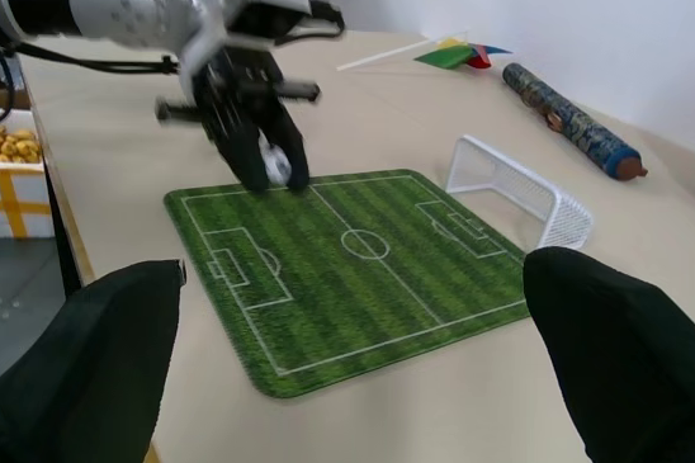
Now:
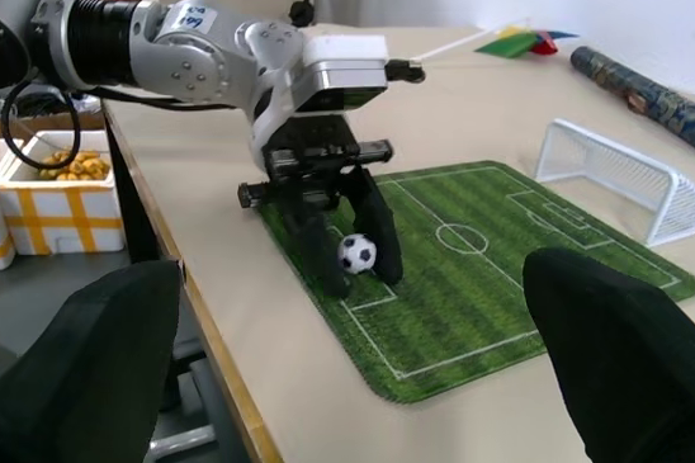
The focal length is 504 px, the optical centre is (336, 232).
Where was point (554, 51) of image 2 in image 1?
[488, 65]
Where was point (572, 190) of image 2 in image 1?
[479, 202]
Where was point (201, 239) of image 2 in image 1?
[108, 234]
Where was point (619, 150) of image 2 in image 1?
[516, 168]
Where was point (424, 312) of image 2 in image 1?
[316, 313]
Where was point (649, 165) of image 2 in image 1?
[539, 184]
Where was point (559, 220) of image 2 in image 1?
[461, 229]
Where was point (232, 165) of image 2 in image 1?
[151, 161]
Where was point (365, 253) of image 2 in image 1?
moved
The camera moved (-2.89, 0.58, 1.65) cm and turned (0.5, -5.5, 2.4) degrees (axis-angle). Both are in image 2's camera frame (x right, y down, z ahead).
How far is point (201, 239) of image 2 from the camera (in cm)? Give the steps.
Match in image 1: (108, 234)
Lens distortion: small
Without the rotation = (108, 234) rotated by (-0.5, 5.5, -2.4) degrees = (164, 246)
Shift in x = 164 - 201 = -37 px
Pixels from centre = 164 - 336 = -172 px
Depth = (focal length * move right - pixels from centre * move ahead) / shift = (504 * (-2.89) - (-172) * 1.65) / (-37) = (-1456.56 - (-283.8)) / (-37) = -1172.76 / (-37) = 31.7 cm
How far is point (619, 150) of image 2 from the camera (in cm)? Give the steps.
Match in image 1: (516, 168)
Lens distortion: small
Without the rotation = (516, 168) rotated by (-0.5, 5.5, -2.4) degrees = (569, 161)
Shift in x = 569 - 619 = -50 px
Pixels from centre = 569 - 336 = 233 px
Depth = (focal length * move right - pixels from centre * move ahead) / shift = (504 * (-2.89) - 233 * 1.65) / (-50) = (-1456.56 - 384.45) / (-50) = -1841.01 / (-50) = 36.8 cm
